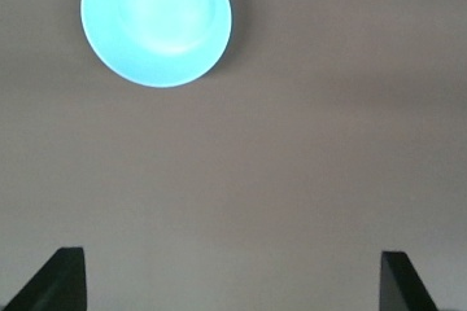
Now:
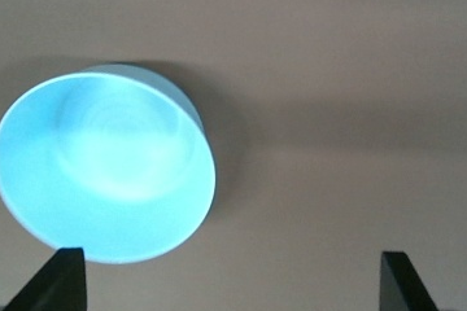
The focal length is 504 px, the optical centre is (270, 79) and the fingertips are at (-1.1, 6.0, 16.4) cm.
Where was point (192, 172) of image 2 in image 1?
[214, 29]
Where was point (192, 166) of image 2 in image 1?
[214, 25]
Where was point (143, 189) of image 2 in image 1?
[175, 44]
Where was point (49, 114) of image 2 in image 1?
out of view
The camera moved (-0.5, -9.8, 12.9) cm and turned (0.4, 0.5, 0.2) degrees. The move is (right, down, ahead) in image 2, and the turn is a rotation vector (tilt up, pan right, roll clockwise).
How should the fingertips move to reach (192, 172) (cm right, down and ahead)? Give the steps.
Same point in image 1: (214, 29)
Lens distortion: small
Without the rotation = (214, 29) rotated by (-0.4, -0.5, -0.2) degrees = (209, 33)
Shift in y = 33 - 172 = -139 px
Pixels from centre = 33 - 79 = -46 px
Depth = (focal length · move down - pixels from centre · move ahead) / shift = (504 · (-9.8) - (-46) · 12.9) / (-139) = (-4939.2 - (-593.4)) / (-139) = -4345.8 / (-139) = 31.3 cm
Right of the camera = (x - centre x) · depth / focal length = (192 - 270) · 31.3 / 504 = -4.8 cm
Down from the camera = (y - centre y) · depth / focal length = (172 - 79) · 31.3 / 504 = 5.8 cm
From the fingertips = (right, down, depth) - fingertips = (-4.8, 5.8, 31.3) - (-1.1, 6.0, 16.4) = (-3.7, -0.2, 14.9) cm
Would closing now pinch that exact spot? no
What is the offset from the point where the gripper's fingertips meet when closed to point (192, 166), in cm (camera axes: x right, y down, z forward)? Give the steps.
Same point in image 1: (214, 25)
Lens distortion: small
Without the rotation = (214, 25) rotated by (-0.4, -0.5, -0.2) degrees = (209, 29)
Shift in y = 29 - 166 = -137 px
Pixels from centre = 29 - 79 = -50 px
Depth = (focal length · move down - pixels from centre · move ahead) / shift = (504 · (-9.8) - (-50) · 12.9) / (-137) = (-4939.2 - (-645)) / (-137) = -4294.2 / (-137) = 31.3 cm
Right of the camera = (x - centre x) · depth / focal length = (192 - 270) · 31.3 / 504 = -4.8 cm
Down from the camera = (y - centre y) · depth / focal length = (166 - 79) · 31.3 / 504 = 5.4 cm
From the fingertips = (right, down, depth) - fingertips = (-4.8, 5.4, 31.3) - (-1.1, 6.0, 16.4) = (-3.7, -0.6, 14.9) cm
Would closing now pinch that exact spot? no
